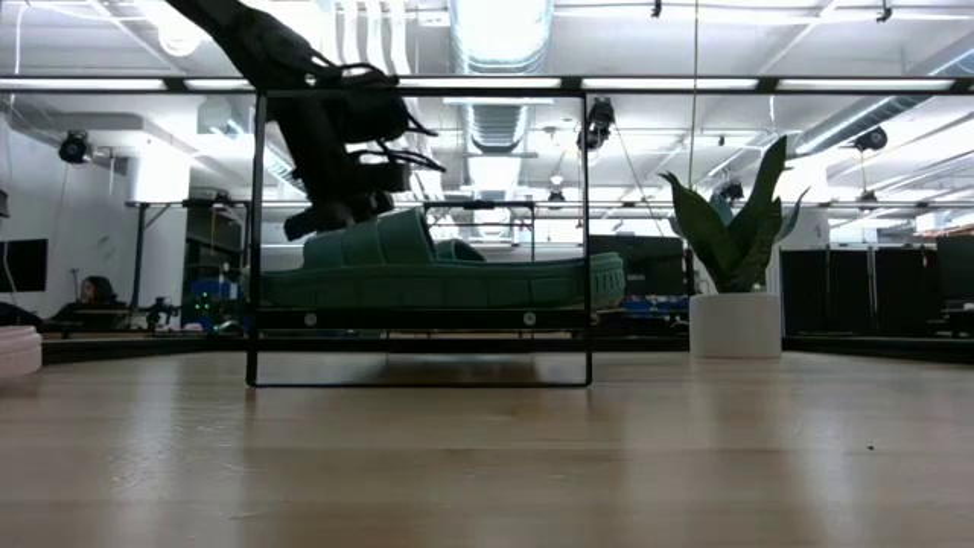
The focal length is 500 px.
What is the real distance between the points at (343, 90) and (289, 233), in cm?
17.3
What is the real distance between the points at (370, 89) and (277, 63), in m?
0.094
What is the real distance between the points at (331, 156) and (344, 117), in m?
0.053
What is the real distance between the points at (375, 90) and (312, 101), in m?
0.069
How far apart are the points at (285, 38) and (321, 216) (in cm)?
19.0
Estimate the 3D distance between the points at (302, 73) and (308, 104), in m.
0.033
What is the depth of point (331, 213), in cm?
45.2
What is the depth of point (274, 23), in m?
0.493
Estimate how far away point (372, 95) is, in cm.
53.7
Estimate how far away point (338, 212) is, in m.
0.454
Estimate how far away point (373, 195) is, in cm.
59.5
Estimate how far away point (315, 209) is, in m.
0.452
